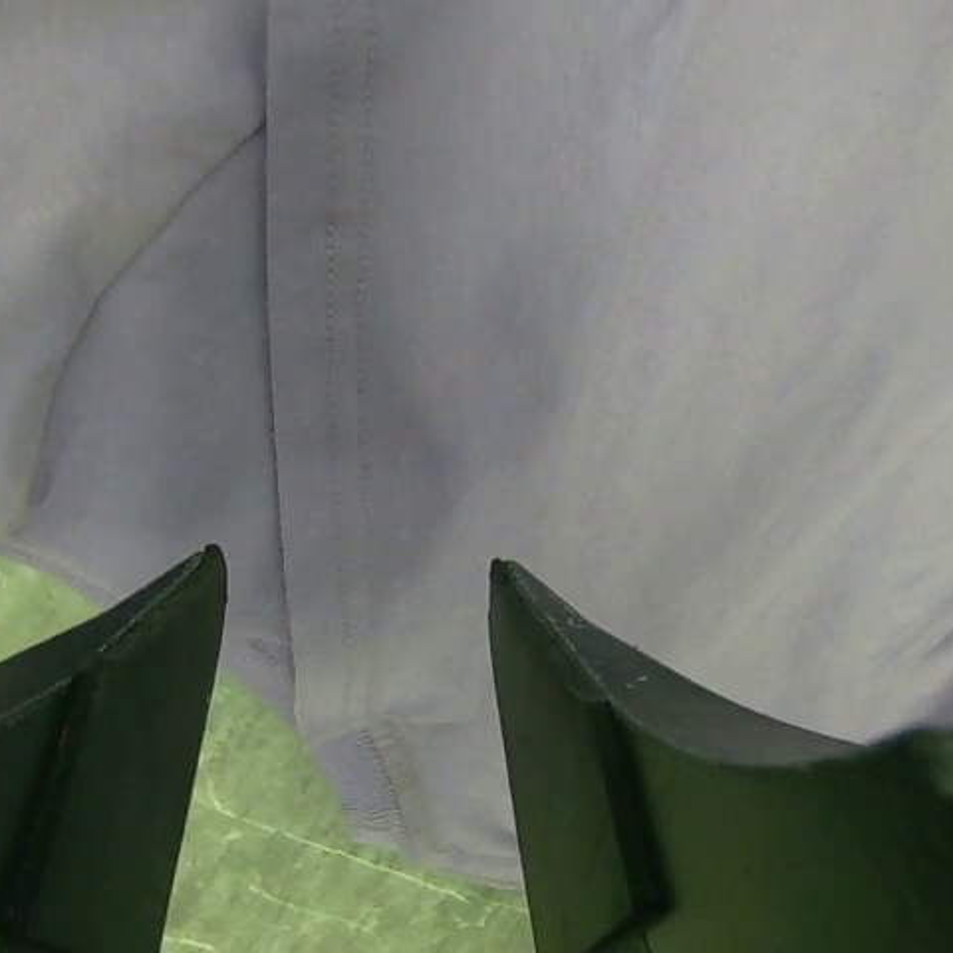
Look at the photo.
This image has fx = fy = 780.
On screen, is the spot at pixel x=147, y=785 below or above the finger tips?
Below
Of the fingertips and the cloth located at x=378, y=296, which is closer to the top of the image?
The cloth located at x=378, y=296
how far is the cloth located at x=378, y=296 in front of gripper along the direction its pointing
About 2.3 inches
